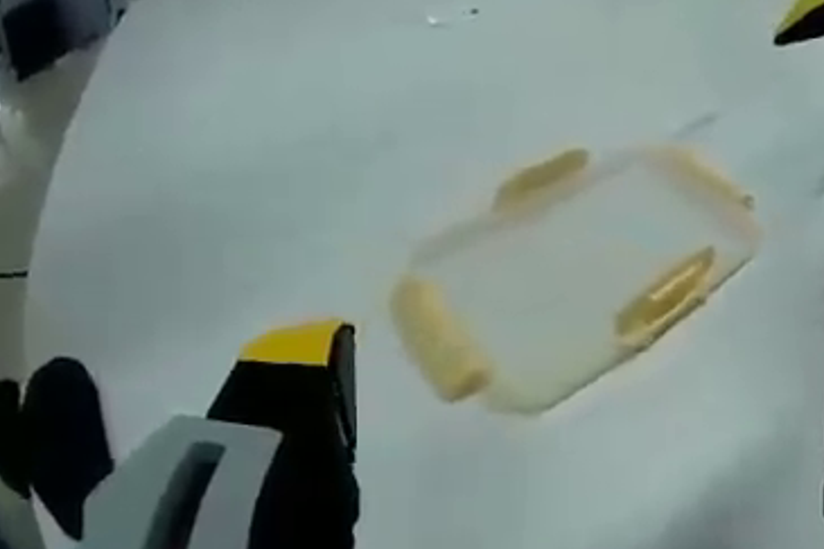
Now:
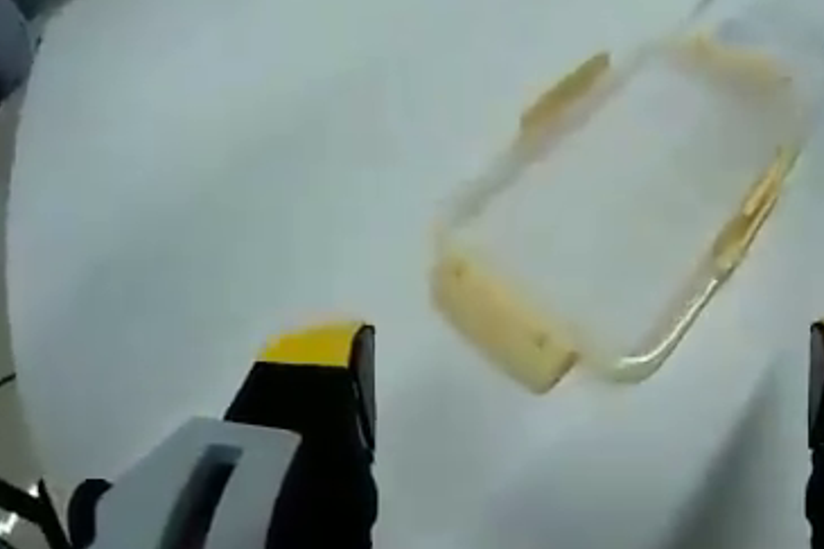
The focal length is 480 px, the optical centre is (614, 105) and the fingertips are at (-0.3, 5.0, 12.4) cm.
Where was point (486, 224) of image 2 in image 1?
[446, 272]
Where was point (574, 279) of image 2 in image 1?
[507, 325]
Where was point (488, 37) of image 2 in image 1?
[504, 118]
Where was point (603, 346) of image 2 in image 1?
[512, 382]
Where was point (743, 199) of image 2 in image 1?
[654, 286]
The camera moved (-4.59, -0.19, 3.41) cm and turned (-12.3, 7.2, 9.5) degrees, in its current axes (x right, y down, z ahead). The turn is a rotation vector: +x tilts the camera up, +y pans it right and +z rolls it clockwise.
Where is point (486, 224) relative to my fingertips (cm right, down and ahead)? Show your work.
Match in image 1: (446, 272)
Lens distortion: too large to triangulate
Estimated depth: about 19.2 cm
Right of the camera: about -5.4 cm
Down from the camera: about 5.0 cm
From the fingertips = (right, down, depth) - fingertips = (-5.4, 5.0, 19.2) - (-0.3, 5.0, 12.4) = (-5.1, 0.0, 6.8) cm
If I closed now, would that point be between the fingertips? no
